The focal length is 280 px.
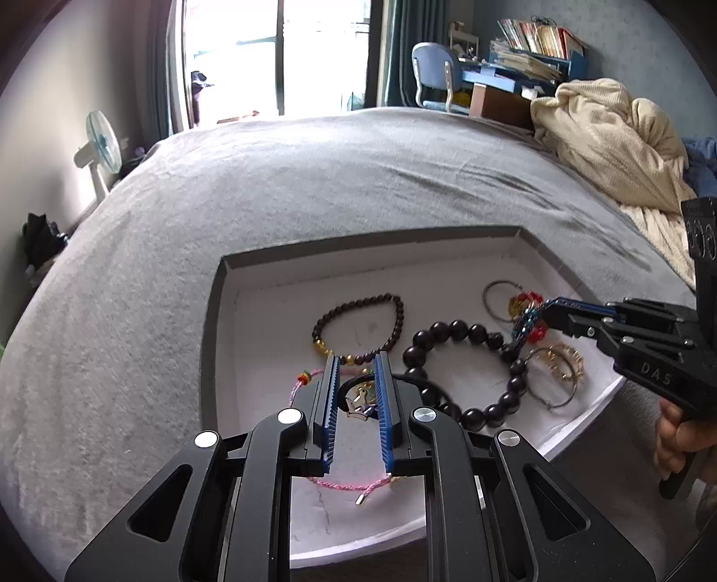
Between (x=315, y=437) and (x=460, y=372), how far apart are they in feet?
0.404

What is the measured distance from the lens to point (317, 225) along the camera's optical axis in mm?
280

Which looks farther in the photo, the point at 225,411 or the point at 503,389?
the point at 503,389

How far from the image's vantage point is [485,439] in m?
0.071

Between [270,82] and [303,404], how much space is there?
9.009ft

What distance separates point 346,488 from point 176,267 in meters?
0.234

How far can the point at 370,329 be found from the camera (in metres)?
0.189

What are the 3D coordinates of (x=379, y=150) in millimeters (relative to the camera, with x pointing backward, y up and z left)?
(-497, 292, -41)

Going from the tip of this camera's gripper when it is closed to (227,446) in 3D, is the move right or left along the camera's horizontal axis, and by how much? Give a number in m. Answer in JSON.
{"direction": "left", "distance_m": 0.040}

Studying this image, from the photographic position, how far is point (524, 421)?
0.140m

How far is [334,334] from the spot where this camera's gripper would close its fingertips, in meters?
0.056

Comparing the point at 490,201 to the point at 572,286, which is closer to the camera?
the point at 572,286

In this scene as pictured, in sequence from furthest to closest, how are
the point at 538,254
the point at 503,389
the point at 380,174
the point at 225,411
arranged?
the point at 380,174, the point at 538,254, the point at 503,389, the point at 225,411

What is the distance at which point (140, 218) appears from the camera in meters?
0.285

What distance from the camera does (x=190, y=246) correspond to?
0.245 meters

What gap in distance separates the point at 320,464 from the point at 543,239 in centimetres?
37.1

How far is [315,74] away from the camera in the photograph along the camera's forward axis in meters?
1.857

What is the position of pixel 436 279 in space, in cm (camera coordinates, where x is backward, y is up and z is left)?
(-23.2, 1.4, -6.7)

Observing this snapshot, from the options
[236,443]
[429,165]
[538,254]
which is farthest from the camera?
[429,165]

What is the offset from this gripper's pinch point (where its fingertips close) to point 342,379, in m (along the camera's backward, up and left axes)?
(-0.026, -0.014, 0.009)

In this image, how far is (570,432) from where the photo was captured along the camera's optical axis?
0.372ft

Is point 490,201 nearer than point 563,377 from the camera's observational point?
No

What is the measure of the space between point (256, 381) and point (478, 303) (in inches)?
7.05

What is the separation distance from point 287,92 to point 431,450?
2.761 metres

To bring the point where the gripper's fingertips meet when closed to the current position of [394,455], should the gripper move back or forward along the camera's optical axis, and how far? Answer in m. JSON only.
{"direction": "back", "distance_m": 0.065}

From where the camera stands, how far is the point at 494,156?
0.595m

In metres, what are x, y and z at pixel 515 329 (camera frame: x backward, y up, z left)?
(-0.176, -0.024, -0.113)
